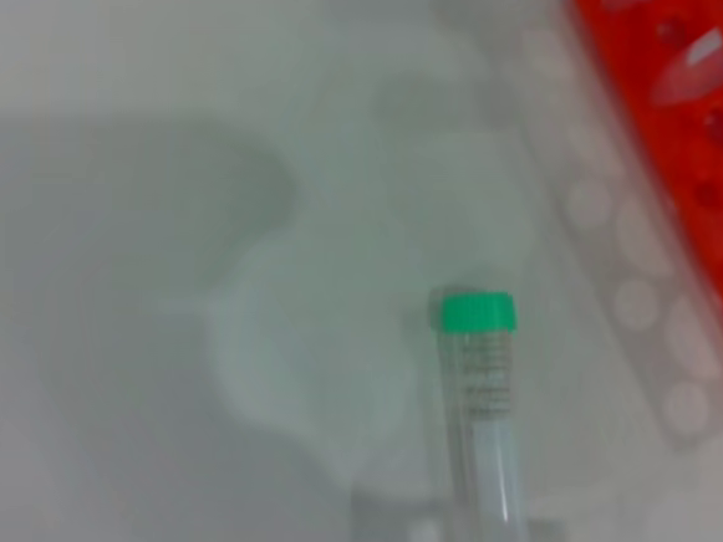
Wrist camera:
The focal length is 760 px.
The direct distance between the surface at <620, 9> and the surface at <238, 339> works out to 0.160 m.
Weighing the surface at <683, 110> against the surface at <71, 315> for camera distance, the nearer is the surface at <71, 315>.
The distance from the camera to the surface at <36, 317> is 0.197 m.
